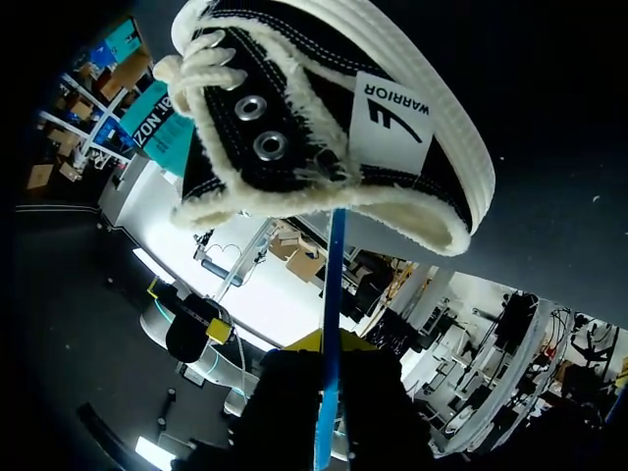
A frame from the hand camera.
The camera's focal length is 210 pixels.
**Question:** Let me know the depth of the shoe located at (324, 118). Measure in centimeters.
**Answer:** 6

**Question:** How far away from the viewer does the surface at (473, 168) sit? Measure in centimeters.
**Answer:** 8

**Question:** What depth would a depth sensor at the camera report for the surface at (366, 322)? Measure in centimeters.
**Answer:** 274

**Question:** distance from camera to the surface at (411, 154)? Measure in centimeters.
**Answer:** 7

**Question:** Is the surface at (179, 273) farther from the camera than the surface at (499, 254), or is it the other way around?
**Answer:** surface at (179, 273)

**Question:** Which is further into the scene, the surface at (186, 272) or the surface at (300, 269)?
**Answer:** surface at (186, 272)

